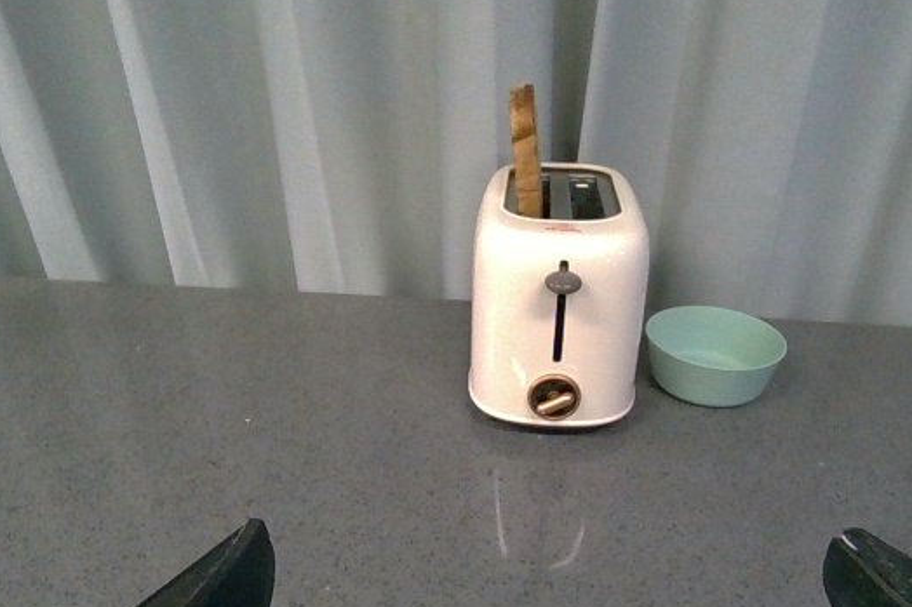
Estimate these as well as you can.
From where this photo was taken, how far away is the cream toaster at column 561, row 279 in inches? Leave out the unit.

18

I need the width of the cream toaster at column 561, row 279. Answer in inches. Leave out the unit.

5

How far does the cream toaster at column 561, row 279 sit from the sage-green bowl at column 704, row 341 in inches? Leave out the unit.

11

